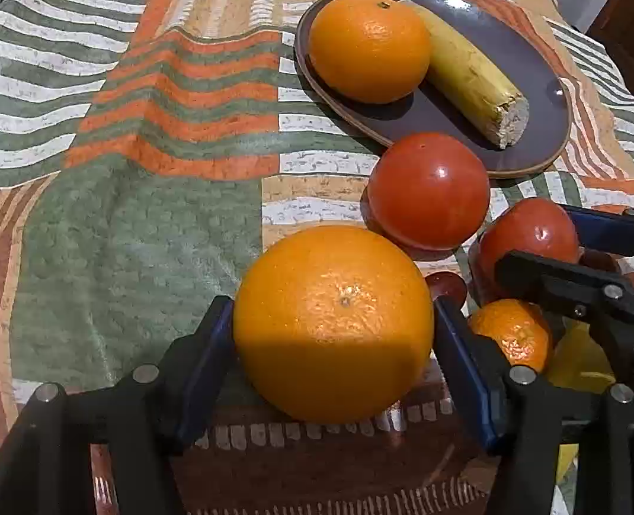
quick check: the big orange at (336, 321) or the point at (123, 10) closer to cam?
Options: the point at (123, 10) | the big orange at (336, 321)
the big orange at (336, 321)
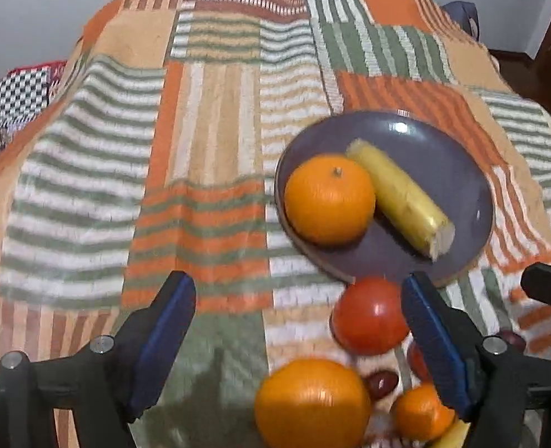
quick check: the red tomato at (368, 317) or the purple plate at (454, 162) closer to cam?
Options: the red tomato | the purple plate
the red tomato
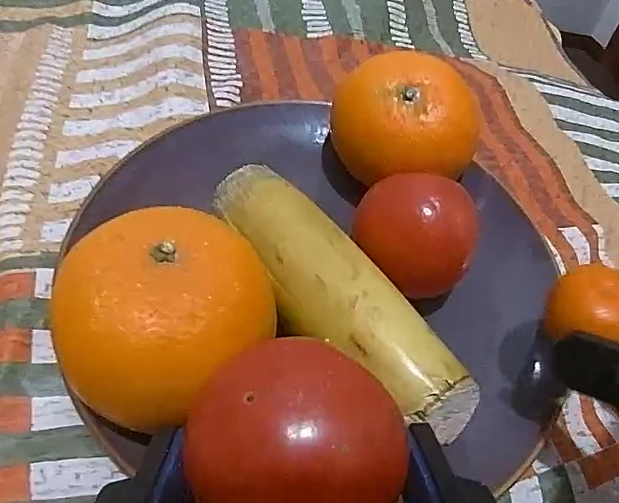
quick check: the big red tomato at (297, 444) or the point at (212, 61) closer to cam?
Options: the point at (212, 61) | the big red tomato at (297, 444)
the big red tomato at (297, 444)
